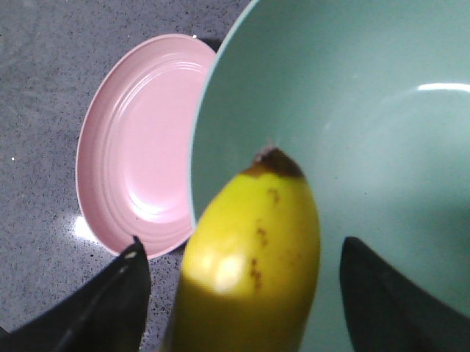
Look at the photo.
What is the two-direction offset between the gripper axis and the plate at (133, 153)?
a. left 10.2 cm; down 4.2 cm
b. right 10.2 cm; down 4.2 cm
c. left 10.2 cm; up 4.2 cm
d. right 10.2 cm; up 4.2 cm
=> a
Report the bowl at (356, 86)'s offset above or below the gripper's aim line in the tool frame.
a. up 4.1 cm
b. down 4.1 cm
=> a
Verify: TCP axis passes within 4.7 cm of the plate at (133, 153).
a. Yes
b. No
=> b
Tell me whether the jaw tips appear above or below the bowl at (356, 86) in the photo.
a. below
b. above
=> a
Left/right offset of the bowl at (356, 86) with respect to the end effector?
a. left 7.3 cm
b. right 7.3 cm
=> b
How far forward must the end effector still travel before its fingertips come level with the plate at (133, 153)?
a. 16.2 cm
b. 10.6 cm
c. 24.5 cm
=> c
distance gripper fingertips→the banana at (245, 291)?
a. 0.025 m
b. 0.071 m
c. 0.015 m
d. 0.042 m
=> a
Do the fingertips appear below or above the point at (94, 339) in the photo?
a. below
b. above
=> b
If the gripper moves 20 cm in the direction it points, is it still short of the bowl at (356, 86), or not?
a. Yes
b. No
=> b
